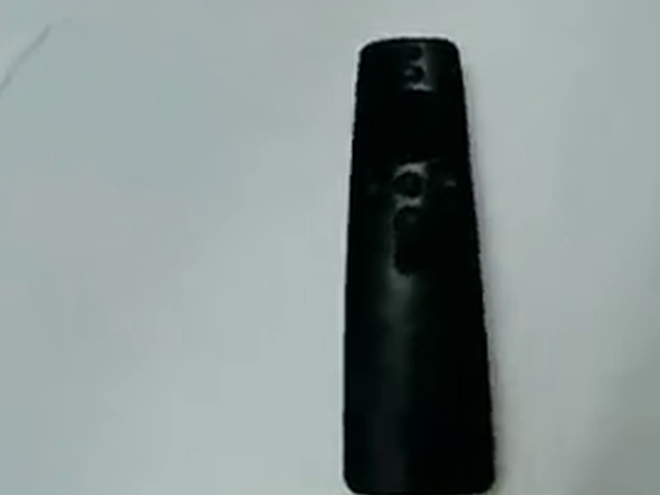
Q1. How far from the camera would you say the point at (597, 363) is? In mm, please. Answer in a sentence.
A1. The depth of the point at (597, 363) is 131 mm.

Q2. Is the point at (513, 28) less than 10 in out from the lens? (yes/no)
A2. yes

